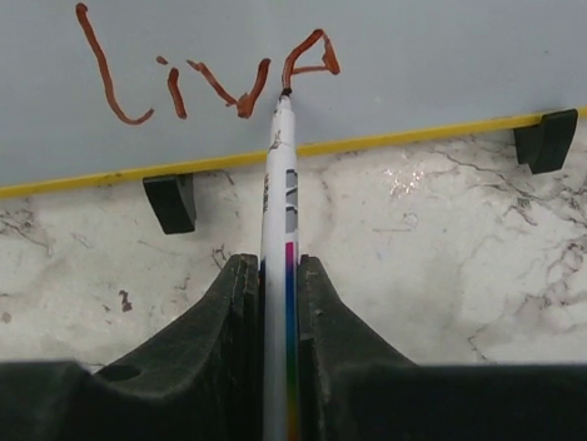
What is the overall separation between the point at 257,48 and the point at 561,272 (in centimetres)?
16.9

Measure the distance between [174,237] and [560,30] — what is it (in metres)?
0.172

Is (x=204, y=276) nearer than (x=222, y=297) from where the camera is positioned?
No

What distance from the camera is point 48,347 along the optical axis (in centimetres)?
24.2

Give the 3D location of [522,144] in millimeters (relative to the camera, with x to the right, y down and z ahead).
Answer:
(100, -33, 233)

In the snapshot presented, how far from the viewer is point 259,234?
0.242 meters

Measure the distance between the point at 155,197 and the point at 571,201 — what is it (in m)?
0.182

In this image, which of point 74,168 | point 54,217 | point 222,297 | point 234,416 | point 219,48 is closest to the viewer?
point 234,416

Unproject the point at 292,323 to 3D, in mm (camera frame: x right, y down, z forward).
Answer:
(0, 23, 123)

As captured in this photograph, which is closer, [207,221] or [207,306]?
[207,306]

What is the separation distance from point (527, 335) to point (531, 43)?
12.9 cm

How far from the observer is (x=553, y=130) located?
0.211 metres

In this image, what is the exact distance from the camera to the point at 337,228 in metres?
0.243

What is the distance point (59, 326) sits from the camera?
0.242 m

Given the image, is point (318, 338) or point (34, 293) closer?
point (318, 338)

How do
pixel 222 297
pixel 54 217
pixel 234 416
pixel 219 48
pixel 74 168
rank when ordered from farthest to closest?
pixel 54 217, pixel 74 168, pixel 219 48, pixel 222 297, pixel 234 416

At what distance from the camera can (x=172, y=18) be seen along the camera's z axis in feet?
0.536

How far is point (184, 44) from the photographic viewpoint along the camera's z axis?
0.171 meters

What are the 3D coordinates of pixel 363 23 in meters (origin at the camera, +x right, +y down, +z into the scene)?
(0.022, -0.063, 0.172)

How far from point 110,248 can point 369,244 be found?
0.377ft

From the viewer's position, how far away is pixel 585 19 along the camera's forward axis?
0.179 meters

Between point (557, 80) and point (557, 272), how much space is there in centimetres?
9.0

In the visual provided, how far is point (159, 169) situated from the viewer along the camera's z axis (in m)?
0.215
